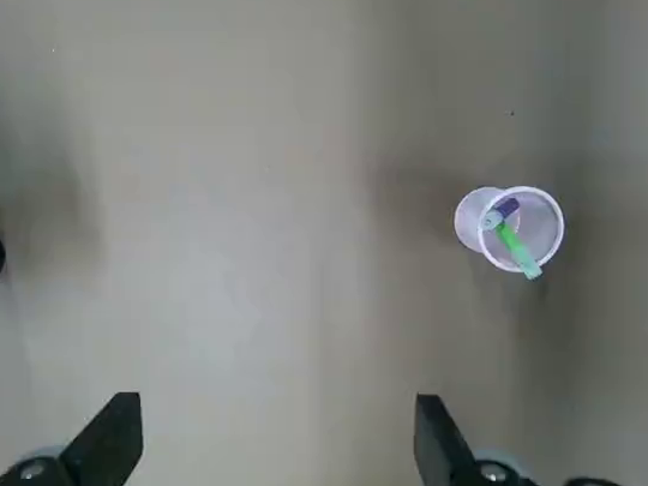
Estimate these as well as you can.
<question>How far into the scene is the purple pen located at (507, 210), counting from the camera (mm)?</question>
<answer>555 mm.</answer>
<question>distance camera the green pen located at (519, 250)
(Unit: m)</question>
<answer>0.498 m.</answer>
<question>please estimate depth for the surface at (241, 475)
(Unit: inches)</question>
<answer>25.0 in.</answer>
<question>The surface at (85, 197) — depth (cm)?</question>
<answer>57.0 cm.</answer>
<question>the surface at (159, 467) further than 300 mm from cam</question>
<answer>Yes.</answer>
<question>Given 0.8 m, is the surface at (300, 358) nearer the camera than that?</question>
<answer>Yes.</answer>
